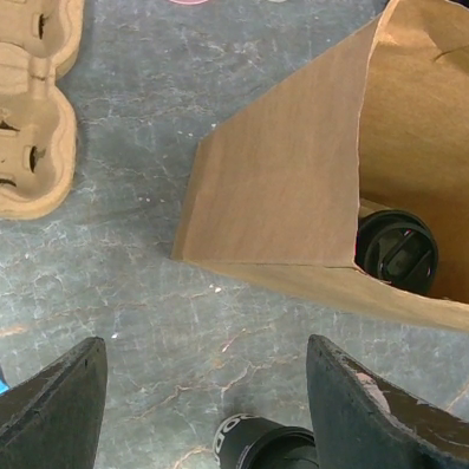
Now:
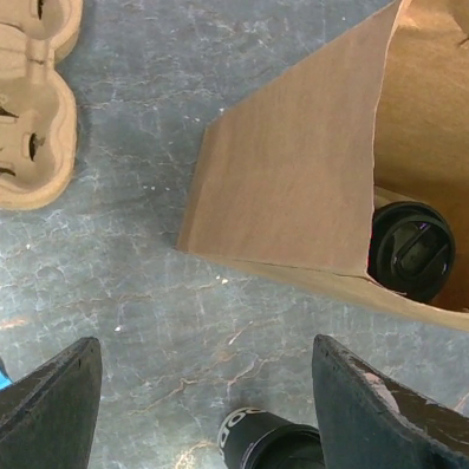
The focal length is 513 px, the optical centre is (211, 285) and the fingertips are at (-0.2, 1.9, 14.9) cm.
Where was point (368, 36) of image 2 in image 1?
[351, 50]
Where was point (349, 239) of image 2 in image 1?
[337, 234]
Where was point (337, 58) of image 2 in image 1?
[323, 71]
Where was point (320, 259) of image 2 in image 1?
[311, 254]
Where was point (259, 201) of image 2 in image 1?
[251, 206]
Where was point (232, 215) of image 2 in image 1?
[226, 222]
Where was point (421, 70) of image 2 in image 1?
[401, 83]
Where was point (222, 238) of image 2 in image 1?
[216, 243]
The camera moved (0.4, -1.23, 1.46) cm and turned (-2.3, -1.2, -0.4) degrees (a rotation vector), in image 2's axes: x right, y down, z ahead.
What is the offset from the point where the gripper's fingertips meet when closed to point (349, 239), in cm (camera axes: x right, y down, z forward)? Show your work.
Match in image 1: (337, 234)
Lens distortion: small
Corrected for the turn = (337, 234) rotated by (2.3, 1.2, 0.4) degrees = (350, 214)
Shift in y = 214 - 239 = -25 px
Pixels from centre = 214 - 285 = -71 px
Depth = (focal length · move down - pixels from centre · move ahead) / shift = (513 · (-1.23) - (-71) · 1.46) / (-25) = (-630.99 - (-103.66)) / (-25) = -527.33 / (-25) = 21.1 cm
Right of the camera = (x - centre x) · depth / focal length = (349 - 211) · 21.1 / 513 = 5.7 cm
Down from the camera = (y - centre y) · depth / focal length = (239 - 285) · 21.1 / 513 = -1.9 cm
Offset = (right, down, depth) - fingertips = (5.7, -1.9, 21.1) - (-0.2, 1.9, 14.9) = (5.9, -3.8, 6.2) cm
Is that point where the fingertips would close? no
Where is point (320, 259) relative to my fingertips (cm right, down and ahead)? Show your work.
Match in image 1: (311, 254)
Lens distortion: small
Corrected for the turn = (311, 254) rotated by (2.3, 1.2, 0.4) degrees = (323, 234)
Shift in y = 234 - 259 = -25 px
Pixels from centre = 234 - 285 = -51 px
Depth = (focal length · move down - pixels from centre · move ahead) / shift = (513 · (-1.23) - (-51) · 1.46) / (-25) = (-630.99 - (-74.46)) / (-25) = -556.53 / (-25) = 22.3 cm
Right of the camera = (x - centre x) · depth / focal length = (320 - 211) · 22.3 / 513 = 4.7 cm
Down from the camera = (y - centre y) · depth / focal length = (259 - 285) · 22.3 / 513 = -1.1 cm
Offset = (right, down, depth) - fingertips = (4.7, -1.1, 22.3) - (-0.2, 1.9, 14.9) = (4.9, -3.0, 7.4) cm
Is that point where the fingertips would close? no
